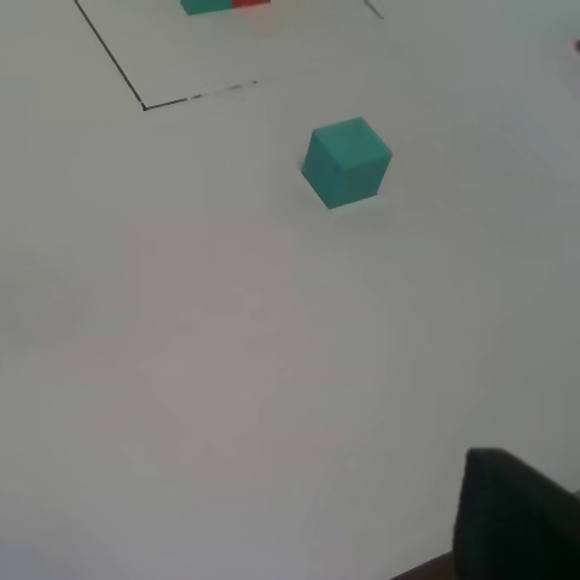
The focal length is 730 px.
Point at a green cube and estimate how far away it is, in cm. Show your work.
Location: (347, 163)
Opposite edges: (304, 175), (388, 148)
Apparent size = sqrt((388 - 304)^2 + (175 - 148)^2) = 88 px
Real size: about 6.0 cm
Depth = focal length * real size / apparent size = 730 * 6.0 / 88 = 49.8 cm
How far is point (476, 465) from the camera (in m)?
0.116
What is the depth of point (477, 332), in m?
0.451
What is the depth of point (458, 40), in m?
0.639
